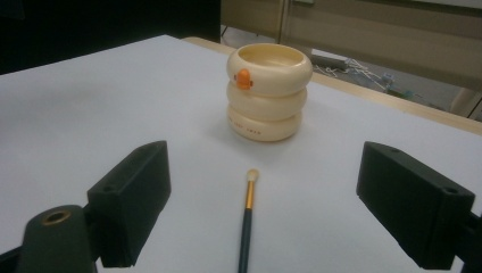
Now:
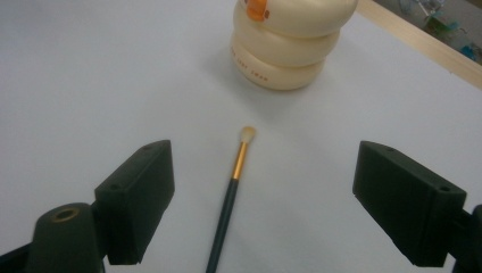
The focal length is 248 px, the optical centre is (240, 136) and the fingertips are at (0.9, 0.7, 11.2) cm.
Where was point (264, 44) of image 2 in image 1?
[253, 107]
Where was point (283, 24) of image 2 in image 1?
[264, 88]
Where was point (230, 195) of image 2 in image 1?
[246, 221]
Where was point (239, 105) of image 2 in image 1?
[241, 156]
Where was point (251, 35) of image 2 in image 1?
[243, 102]
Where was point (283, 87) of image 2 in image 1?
[274, 137]
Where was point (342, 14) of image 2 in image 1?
[304, 77]
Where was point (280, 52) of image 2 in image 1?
[266, 110]
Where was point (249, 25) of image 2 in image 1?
[240, 95]
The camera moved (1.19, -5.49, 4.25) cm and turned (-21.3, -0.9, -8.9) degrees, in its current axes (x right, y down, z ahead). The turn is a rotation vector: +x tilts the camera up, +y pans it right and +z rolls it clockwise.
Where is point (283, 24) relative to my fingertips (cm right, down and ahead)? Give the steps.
Same point in image 1: (264, 88)
Lens distortion: small
With the camera's turn undone = (264, 88) rotated by (21.3, 0.9, 8.9) degrees = (288, -15)
Disparity in y = -15 - 24 = -39 px
Pixels from centre = -15 - 136 = -151 px
Depth = (focal length * move down - pixels from centre * move ahead) / disparity = (248 * (-5.49) - (-151) * 4.25) / (-39) = (-1361.52 - (-641.75)) / (-39) = -719.77 / (-39) = 18.5 cm
Right of the camera = (x - centre x) * depth / focal length = (283 - 240) * 18.5 / 248 = 3.2 cm
Down from the camera = (y - centre y) * depth / focal length = (24 - 136) * 18.5 / 248 = -8.4 cm
From the fingertips = (right, down, depth) - fingertips = (3.2, -8.4, 18.5) - (0.9, 0.7, 11.2) = (2.3, -9.1, 7.3) cm
Between the fingers? no
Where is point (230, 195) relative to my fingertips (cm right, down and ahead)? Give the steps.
Same point in image 1: (246, 221)
Lens distortion: small
With the camera's turn undone = (246, 221) rotated by (21.3, 0.9, 8.9) degrees = (244, 126)
Disparity in y = 126 - 195 = -69 px
Pixels from centre = 126 - 136 = -10 px
Depth = (focal length * move down - pixels from centre * move ahead) / disparity = (248 * (-5.49) - (-10) * 4.25) / (-69) = (-1361.52 - (-42.5)) / (-69) = -1319.02 / (-69) = 19.1 cm
Right of the camera = (x - centre x) * depth / focal length = (230 - 240) * 19.1 / 248 = -0.8 cm
Down from the camera = (y - centre y) * depth / focal length = (195 - 136) * 19.1 / 248 = 4.5 cm
From the fingertips = (right, down, depth) - fingertips = (-0.8, 4.5, 19.1) - (0.9, 0.7, 11.2) = (-1.7, 3.8, 7.9) cm
Between the fingers? no
